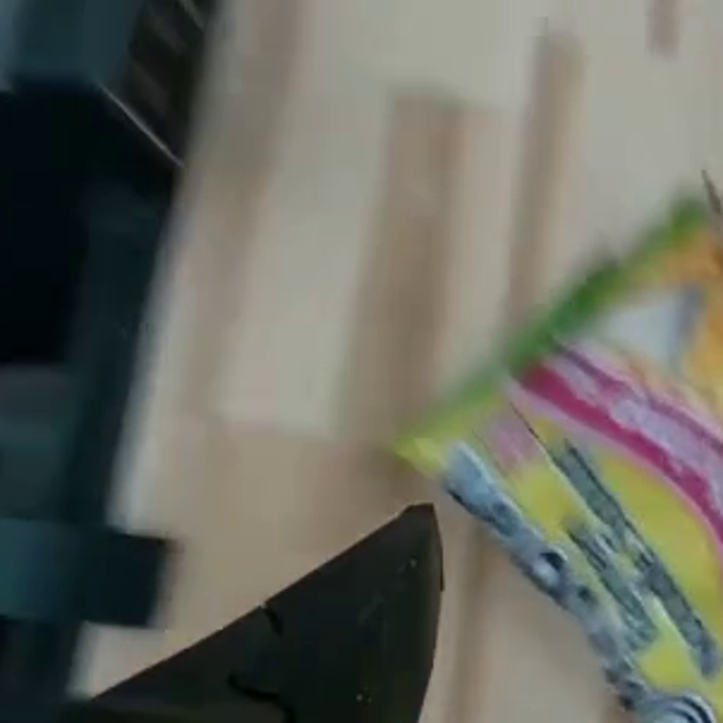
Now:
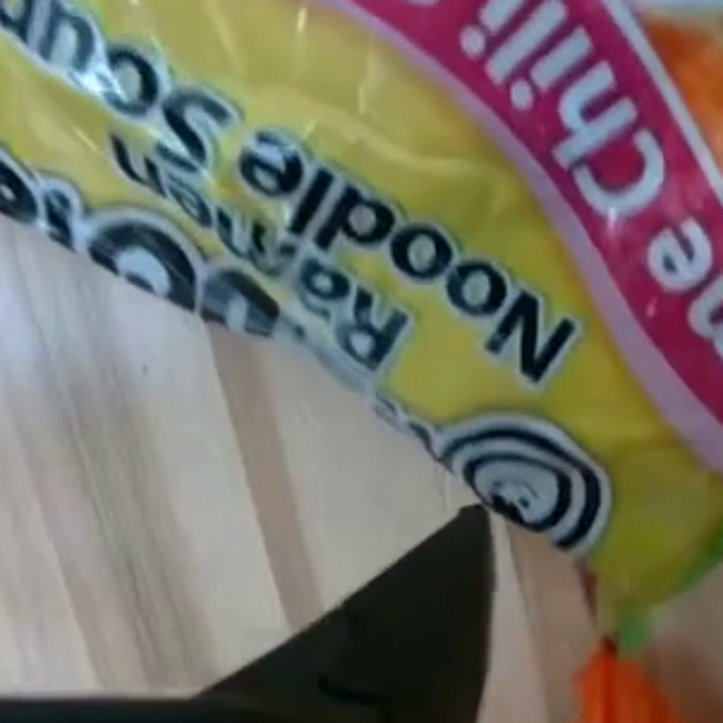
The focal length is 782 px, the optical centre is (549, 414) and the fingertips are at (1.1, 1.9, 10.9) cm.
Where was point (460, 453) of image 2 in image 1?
[657, 704]
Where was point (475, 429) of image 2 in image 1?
[673, 695]
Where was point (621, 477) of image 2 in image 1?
out of view
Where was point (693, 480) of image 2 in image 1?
out of view
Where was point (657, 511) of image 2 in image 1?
out of view
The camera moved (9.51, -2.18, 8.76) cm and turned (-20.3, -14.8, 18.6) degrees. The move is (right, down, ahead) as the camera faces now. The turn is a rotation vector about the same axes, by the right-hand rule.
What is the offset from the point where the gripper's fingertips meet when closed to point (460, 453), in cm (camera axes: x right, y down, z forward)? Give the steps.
Same point in image 1: (657, 704)
Lens distortion: small
Without the rotation = (657, 704) rotated by (20.3, 14.8, -18.6) degrees = (908, 346)
Shift in x = 908 − 460 = 448 px
Pixels from centre = 908 − 549 = 359 px
Depth = (focal length × move right − pixels from centre × move ahead) ÷ shift = (782 × 9.51 − 359 × 8.76) ÷ 448 = (7436.82 − 3144.84) ÷ 448 = 4291.98 ÷ 448 = 9.6 cm
Right of the camera = (x − centre x) × depth ÷ focal length = (460 − 549) × 9.6 ÷ 782 = -1.1 cm
Down from the camera = (y − centre y) × depth ÷ focal length = (453 − 414) × 9.6 ÷ 782 = 0.5 cm
From the fingertips = (right, down, depth) − fingertips = (-1.1, 0.5, 9.6) − (1.1, 1.9, 10.9) = (-2.2, -1.4, -1.3) cm
Is that point where the fingertips would close? maybe
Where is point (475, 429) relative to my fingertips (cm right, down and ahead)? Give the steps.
Same point in image 1: (673, 695)
Lens distortion: small
Without the rotation = (673, 695) rotated by (20.3, 14.8, -18.6) degrees = (923, 332)
Shift in x = 923 − 475 = 448 px
Pixels from centre = 923 − 549 = 374 px
Depth = (focal length × move right − pixels from centre × move ahead) ÷ shift = (782 × 9.51 − 374 × 8.76) ÷ 448 = (7436.82 − 3276.24) ÷ 448 = 4160.58 ÷ 448 = 9.3 cm
Right of the camera = (x − centre x) × depth ÷ focal length = (475 − 549) × 9.3 ÷ 782 = -0.9 cm
Down from the camera = (y − centre y) × depth ÷ focal length = (429 − 414) × 9.3 ÷ 782 = 0.2 cm
From the fingertips = (right, down, depth) − fingertips = (-0.9, 0.2, 9.3) − (1.1, 1.9, 10.9) = (-2.0, -1.7, -1.6) cm
Is that point where the fingertips would close? no
